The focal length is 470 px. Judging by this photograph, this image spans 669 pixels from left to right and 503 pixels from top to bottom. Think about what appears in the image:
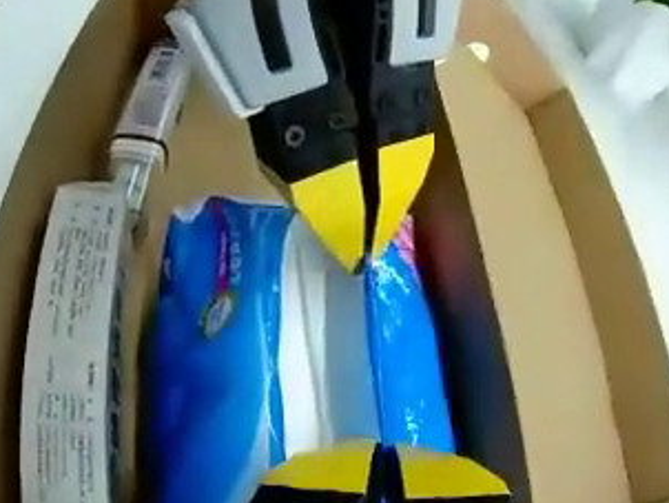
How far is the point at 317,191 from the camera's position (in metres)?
0.122

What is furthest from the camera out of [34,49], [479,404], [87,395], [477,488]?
[34,49]

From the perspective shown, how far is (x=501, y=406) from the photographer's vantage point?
0.436ft

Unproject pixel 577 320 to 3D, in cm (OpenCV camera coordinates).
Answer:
(13.8, 4.2, 24.2)

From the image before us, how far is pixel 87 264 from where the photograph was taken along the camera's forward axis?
0.445ft

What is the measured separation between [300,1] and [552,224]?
0.766ft

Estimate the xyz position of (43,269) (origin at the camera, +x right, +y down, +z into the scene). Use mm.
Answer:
(-93, 7, 129)

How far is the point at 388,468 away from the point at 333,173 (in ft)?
0.247

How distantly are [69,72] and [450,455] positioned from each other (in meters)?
0.174

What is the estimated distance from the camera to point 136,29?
223mm

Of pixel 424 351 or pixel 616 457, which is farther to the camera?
pixel 616 457

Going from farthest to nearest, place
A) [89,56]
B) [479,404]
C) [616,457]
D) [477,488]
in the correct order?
1. [616,457]
2. [89,56]
3. [479,404]
4. [477,488]

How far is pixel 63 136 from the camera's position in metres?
0.150

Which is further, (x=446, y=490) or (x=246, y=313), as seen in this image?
(x=246, y=313)

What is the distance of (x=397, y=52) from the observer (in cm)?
11.2

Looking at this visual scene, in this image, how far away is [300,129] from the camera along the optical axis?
110 millimetres

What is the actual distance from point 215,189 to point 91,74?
89mm

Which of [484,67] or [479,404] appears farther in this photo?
[484,67]

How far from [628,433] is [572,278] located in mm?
102

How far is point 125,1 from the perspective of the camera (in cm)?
18.9

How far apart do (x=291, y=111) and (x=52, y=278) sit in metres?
0.092

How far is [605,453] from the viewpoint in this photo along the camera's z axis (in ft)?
0.668

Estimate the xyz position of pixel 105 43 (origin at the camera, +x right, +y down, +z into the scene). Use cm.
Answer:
(-10.5, -9.0, 17.7)
